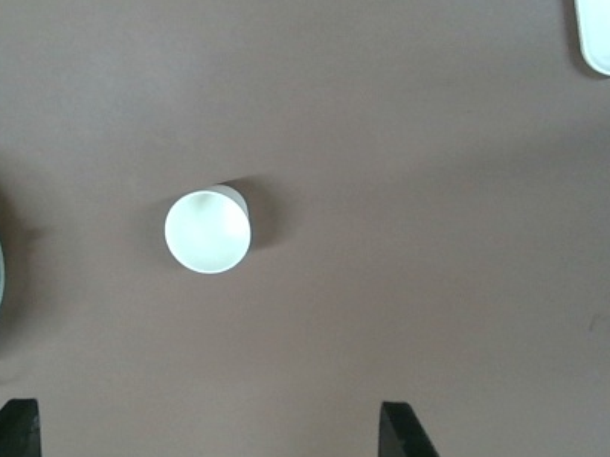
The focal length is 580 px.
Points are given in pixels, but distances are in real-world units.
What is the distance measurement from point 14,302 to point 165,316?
17.3 centimetres

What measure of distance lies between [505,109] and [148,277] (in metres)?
0.40

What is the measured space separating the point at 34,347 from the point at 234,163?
31.3 cm

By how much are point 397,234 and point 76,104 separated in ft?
1.15

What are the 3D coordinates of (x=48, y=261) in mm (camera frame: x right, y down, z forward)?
(-279, 36, 602)

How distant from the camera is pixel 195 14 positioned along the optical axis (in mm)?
540

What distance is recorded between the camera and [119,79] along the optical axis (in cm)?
55.4

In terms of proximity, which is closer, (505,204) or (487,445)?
(505,204)

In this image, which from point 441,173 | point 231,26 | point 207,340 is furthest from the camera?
point 207,340

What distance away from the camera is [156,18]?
0.54 meters

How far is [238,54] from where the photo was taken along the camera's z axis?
1.806ft

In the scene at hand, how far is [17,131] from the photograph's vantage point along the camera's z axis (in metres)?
0.57

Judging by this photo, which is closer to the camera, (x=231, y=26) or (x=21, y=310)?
(x=231, y=26)

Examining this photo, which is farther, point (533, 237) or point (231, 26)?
point (533, 237)

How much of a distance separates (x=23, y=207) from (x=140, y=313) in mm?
169

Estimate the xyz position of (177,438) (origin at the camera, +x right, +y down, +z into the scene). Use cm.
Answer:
(-14.7, 24.2, 65.7)

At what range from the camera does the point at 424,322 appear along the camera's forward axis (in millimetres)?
622

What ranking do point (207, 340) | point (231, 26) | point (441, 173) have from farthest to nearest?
point (207, 340)
point (441, 173)
point (231, 26)

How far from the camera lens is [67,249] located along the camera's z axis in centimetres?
59.9

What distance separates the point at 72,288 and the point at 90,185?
4.65 inches

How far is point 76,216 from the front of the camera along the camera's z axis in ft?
1.94

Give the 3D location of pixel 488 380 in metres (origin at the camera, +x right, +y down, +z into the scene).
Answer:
(0.194, 0.161, 0.639)

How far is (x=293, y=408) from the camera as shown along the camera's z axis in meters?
0.65
